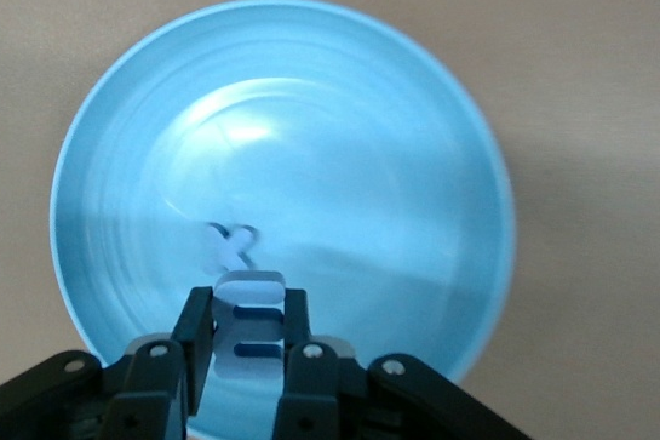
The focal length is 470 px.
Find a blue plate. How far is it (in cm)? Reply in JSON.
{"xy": [290, 119], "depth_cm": 21.5}
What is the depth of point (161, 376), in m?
0.106
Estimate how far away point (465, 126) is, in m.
0.193
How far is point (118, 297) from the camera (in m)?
0.225
